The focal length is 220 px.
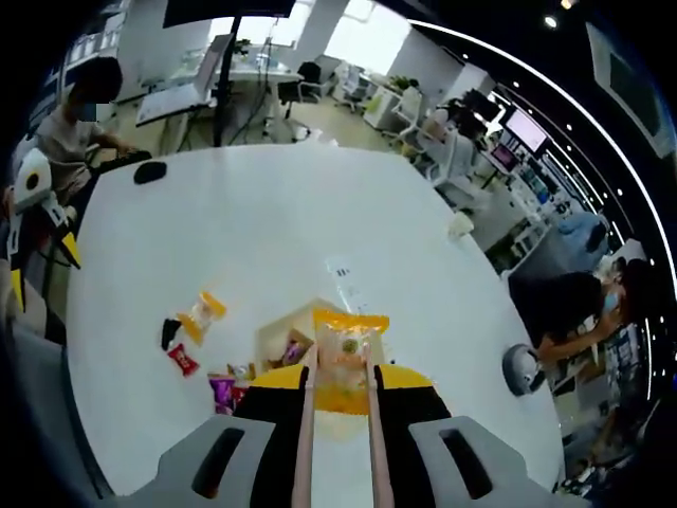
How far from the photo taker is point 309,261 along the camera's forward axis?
0.427 metres

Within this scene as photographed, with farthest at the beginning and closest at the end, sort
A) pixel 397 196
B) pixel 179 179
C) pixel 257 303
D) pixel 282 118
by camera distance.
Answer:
pixel 282 118 → pixel 397 196 → pixel 179 179 → pixel 257 303

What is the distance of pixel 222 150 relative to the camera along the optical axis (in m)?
0.529

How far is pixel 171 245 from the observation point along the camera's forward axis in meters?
0.332

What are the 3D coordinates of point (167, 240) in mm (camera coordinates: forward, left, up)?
(332, 333, 40)

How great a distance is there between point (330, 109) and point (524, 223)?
11.159 ft

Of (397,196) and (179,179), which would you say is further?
(397,196)

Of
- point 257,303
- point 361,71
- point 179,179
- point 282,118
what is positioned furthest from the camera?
point 361,71

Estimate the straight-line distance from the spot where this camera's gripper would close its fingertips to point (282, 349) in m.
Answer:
0.224

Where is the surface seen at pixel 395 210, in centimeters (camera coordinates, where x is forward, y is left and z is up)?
(63.5, -15.5, 15.1)

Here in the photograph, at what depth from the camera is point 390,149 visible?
291.4cm

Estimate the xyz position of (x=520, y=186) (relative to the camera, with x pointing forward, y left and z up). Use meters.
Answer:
(3.405, -3.756, 1.572)

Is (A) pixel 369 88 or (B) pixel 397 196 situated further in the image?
(A) pixel 369 88

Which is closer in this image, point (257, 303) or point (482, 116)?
point (257, 303)

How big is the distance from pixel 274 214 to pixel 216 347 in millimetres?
297

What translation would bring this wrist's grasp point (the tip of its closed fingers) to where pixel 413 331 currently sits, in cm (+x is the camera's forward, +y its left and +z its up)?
(29.2, -13.1, -8.6)

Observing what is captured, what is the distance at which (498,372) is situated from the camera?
437 mm

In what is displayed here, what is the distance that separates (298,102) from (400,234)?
6.530ft

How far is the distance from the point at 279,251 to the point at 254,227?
0.078 metres

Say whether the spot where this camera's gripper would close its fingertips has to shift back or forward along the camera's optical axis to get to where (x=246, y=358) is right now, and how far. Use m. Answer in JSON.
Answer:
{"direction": "forward", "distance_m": 0.161}

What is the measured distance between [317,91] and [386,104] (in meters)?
1.590

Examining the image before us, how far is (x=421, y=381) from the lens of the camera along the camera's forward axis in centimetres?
8.2

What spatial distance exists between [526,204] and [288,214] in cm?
280.5

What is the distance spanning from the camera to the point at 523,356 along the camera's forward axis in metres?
0.415

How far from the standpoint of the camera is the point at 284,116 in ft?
6.708

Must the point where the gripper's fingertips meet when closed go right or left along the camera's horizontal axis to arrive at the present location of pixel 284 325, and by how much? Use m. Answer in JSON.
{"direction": "left", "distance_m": 0.100}

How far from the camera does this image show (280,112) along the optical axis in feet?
6.252
